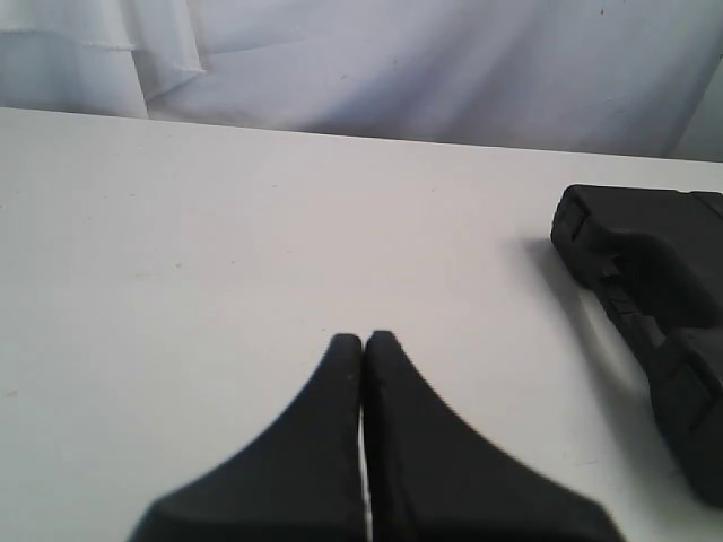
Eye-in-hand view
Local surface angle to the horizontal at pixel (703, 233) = 2°
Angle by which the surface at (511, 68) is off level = 88°
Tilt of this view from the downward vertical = 54°
